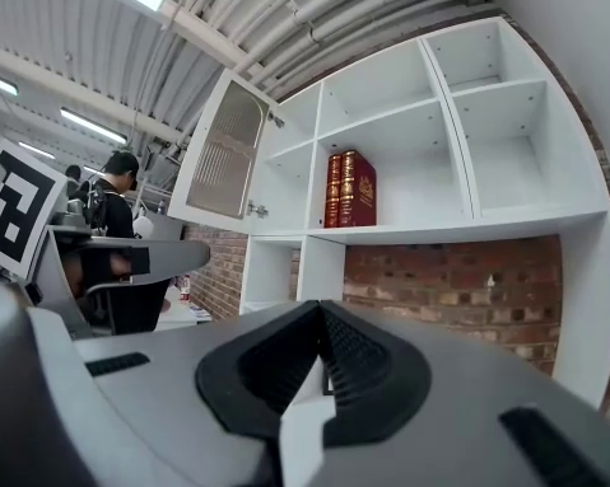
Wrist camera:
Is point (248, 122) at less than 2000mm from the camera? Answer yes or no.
Yes

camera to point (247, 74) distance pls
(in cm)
Estimated at 129cm.

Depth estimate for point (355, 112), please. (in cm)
Its depth is about 75cm.

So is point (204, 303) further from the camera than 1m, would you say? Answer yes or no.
Yes

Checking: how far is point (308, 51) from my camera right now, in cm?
Depth: 94cm.

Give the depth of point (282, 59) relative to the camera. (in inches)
That's 39in.

